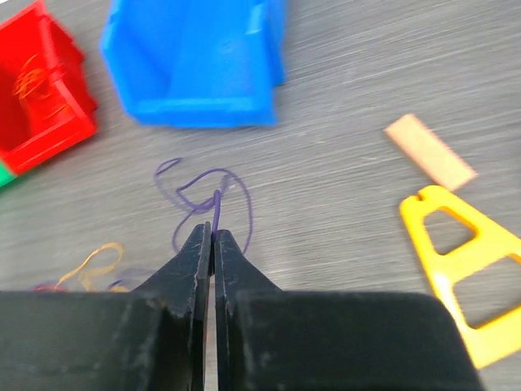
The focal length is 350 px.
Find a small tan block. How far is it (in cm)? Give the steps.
Position in the image: (412, 136)
Edges: (395, 122), (463, 184)
Size in pixels = sqrt((463 - 395)^2 + (184 - 122)^2) = 92 px
Actual size ≈ 7.5 cm
Distance = focal length * actual size / size in pixels = 350 * 7.5 / 92 = 28.5 cm
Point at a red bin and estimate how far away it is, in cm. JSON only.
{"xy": [33, 103], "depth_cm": 48.2}
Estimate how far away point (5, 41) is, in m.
0.448
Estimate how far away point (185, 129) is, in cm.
39.8
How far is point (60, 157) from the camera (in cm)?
44.7
